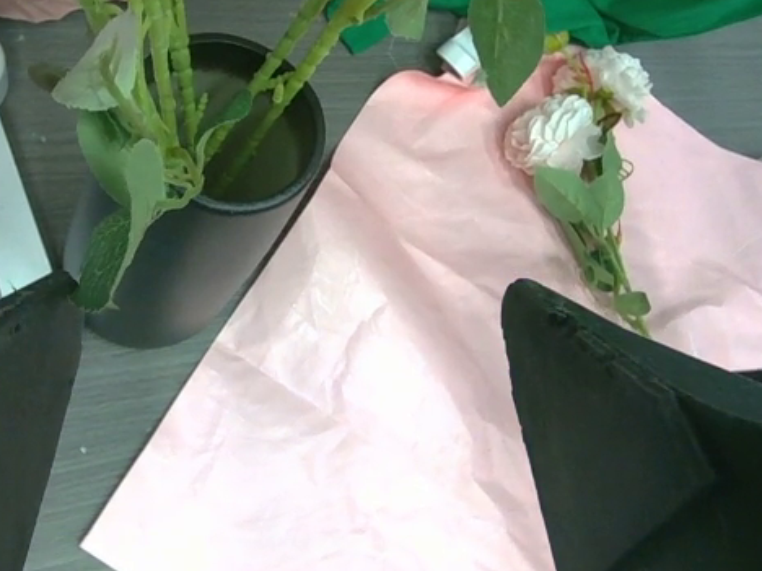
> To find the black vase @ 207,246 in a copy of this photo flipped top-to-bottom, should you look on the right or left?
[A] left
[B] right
A
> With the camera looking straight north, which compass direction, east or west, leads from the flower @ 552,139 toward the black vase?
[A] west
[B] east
A
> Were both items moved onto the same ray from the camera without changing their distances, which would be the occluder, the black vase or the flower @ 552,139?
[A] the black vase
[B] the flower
A
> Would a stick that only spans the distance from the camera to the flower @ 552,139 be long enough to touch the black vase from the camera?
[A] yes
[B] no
A
